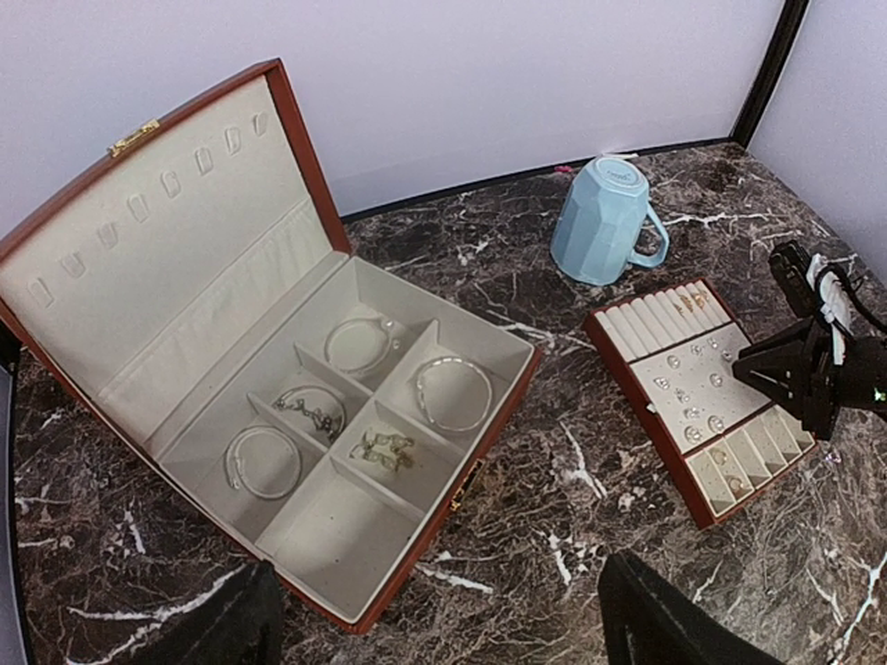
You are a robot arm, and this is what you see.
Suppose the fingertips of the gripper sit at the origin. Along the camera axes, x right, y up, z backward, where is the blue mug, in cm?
(15.2, 16.6, -29.6)
